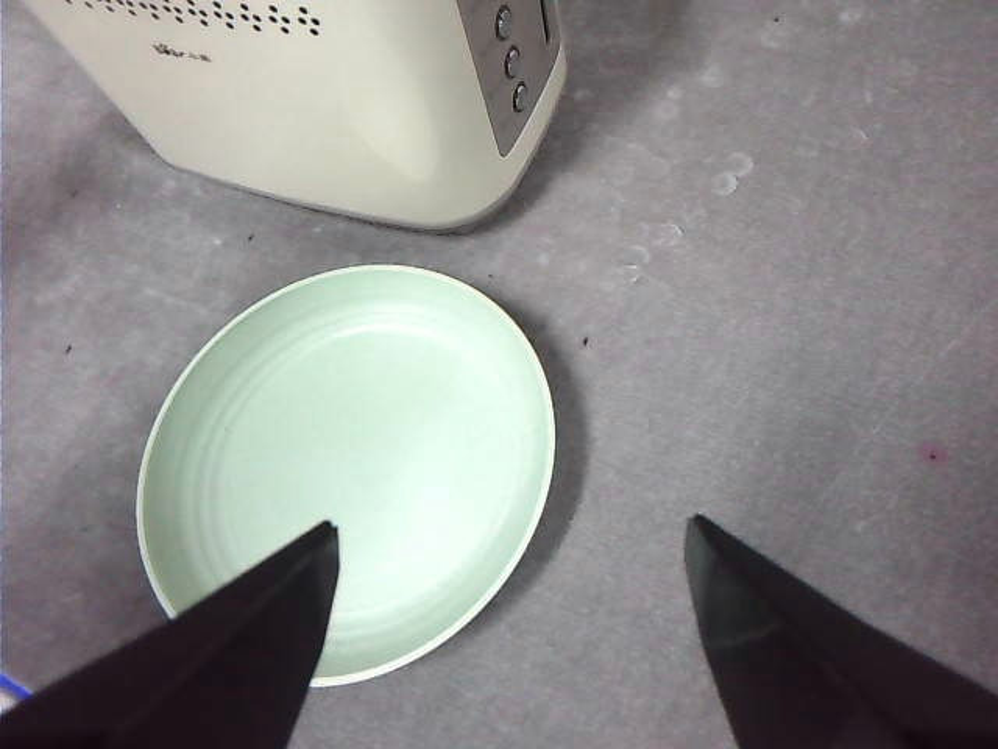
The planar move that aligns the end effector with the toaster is 5 centimeters left and 7 centimeters up.
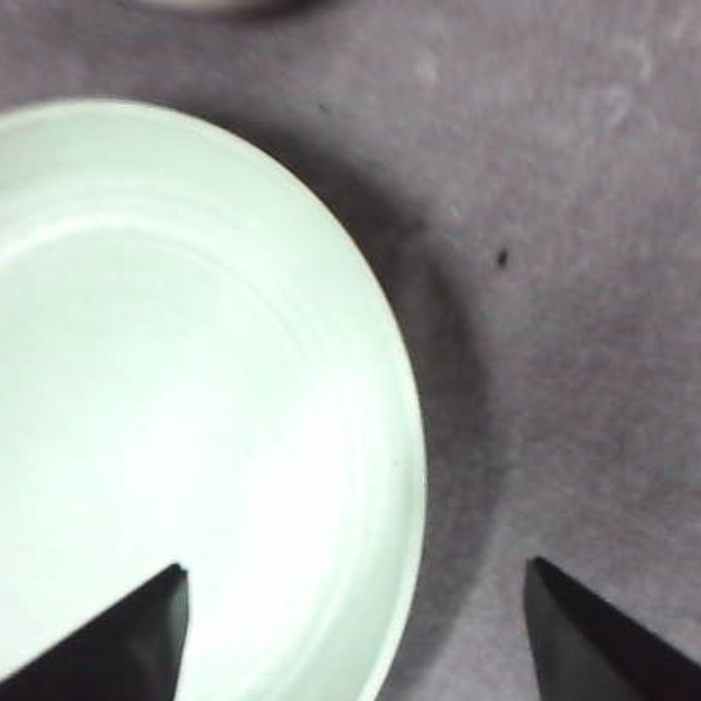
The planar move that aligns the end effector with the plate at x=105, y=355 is 7 centimeters left and 1 centimeter up.
